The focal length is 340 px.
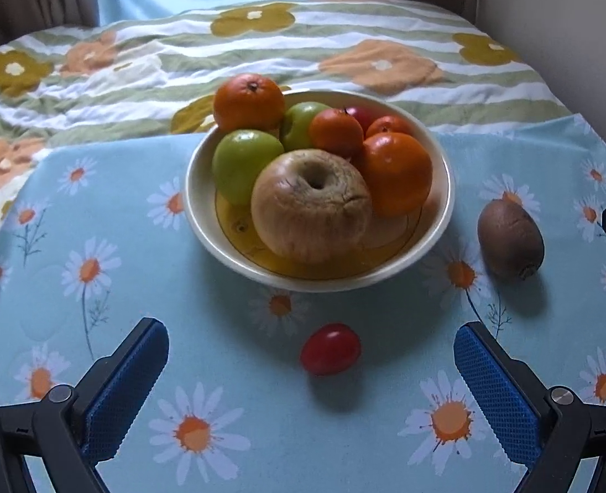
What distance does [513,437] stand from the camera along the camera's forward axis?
6.6cm

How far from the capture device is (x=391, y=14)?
87.8cm

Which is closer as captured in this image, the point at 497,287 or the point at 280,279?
the point at 280,279

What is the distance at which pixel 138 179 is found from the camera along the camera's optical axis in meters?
0.291

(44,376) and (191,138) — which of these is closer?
(44,376)

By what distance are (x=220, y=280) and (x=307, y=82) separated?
56.2 centimetres

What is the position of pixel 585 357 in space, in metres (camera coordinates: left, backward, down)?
(-0.209, -0.178, 0.088)

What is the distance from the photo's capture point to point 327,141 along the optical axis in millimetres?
210

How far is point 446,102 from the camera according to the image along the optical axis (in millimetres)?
624

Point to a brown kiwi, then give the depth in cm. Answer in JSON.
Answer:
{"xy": [509, 240], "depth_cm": 20.2}

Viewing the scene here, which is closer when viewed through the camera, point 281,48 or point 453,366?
point 453,366

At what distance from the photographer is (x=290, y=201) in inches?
7.01

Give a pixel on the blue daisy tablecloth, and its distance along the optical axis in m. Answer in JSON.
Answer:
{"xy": [260, 467], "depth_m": 0.166}

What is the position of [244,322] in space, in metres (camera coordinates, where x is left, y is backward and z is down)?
(0.038, -0.216, 0.050)

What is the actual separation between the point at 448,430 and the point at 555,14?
3.779 ft

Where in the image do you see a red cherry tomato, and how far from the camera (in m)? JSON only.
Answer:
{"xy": [330, 348], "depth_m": 0.179}

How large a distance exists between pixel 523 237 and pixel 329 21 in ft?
2.999

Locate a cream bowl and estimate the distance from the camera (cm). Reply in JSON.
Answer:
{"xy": [448, 196], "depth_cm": 22.0}

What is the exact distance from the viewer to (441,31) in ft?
2.759

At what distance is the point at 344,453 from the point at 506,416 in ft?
0.412

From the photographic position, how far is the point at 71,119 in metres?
0.694

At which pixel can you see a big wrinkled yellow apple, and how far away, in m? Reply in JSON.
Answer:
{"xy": [313, 207], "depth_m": 0.177}
